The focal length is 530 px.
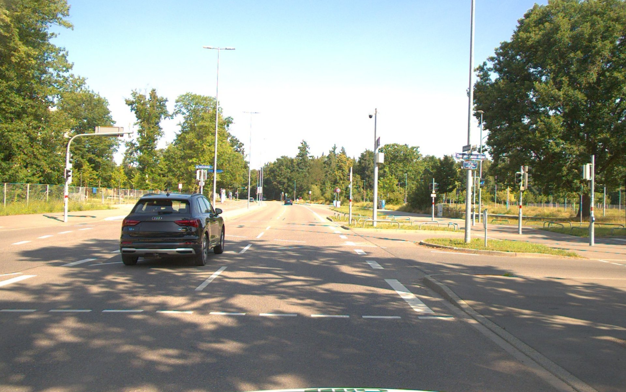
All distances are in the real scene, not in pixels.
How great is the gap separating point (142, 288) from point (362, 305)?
3.71 meters

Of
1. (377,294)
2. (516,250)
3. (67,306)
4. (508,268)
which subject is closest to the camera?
(67,306)

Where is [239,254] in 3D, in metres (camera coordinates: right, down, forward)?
(-2.13, 1.58, 14.18)

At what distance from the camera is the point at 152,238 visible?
10.5 meters

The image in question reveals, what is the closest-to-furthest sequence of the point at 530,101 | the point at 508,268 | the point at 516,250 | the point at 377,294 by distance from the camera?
the point at 377,294, the point at 508,268, the point at 516,250, the point at 530,101

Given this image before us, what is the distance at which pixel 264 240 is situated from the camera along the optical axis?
18.9 meters

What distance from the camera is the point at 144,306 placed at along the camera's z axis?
7182 mm

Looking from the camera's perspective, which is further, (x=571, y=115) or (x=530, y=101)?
(x=530, y=101)

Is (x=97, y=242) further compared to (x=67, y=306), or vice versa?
(x=97, y=242)

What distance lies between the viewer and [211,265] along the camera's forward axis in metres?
11.9

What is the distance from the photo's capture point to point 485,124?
4899 cm

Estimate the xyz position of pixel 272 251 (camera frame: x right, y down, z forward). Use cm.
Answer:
(-133, 161, 1524)

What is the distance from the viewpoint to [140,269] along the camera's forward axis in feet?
36.3

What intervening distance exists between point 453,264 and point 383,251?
3.04 m

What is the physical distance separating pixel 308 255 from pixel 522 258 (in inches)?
248

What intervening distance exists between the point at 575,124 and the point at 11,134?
4631 centimetres

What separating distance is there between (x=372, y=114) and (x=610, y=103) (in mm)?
24198

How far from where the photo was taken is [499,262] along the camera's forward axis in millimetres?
13906

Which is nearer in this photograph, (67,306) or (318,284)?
(67,306)

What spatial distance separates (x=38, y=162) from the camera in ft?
155

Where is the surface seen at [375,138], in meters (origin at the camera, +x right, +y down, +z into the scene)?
(3.07, -2.74, 28.27)

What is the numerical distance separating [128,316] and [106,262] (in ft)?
19.4

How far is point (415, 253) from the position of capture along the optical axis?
15.5 metres
